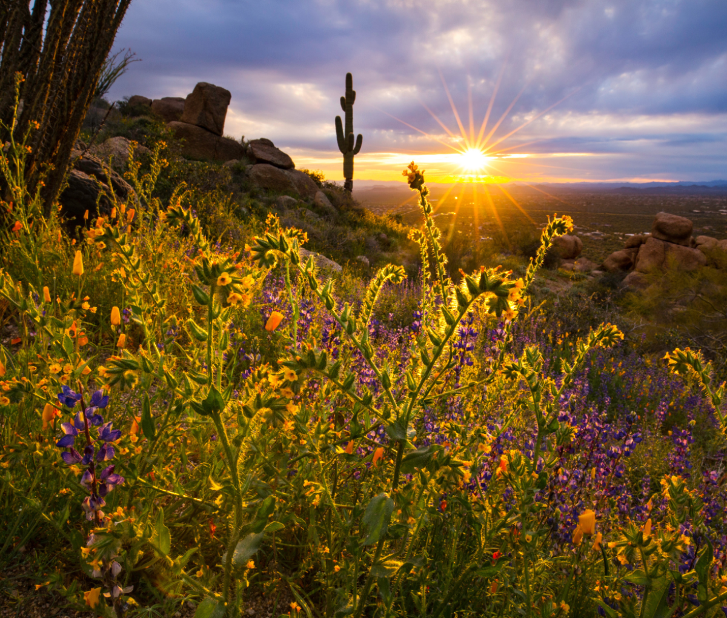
The real-world distance between the green leaf at (377,517) and the green stem at (237,503) is approximately 15.8 cm.
The depth of the green stem at (237,503) is 54.7 cm.
By my estimate, the green leaf at (377,517) is 53.9 cm from the camera.
Of pixel (98,311) and pixel (282,248), the one nearer the lens is pixel (282,248).
The distance separating pixel (282,248) and pixel (98,311) is roughly 43.1 cm.
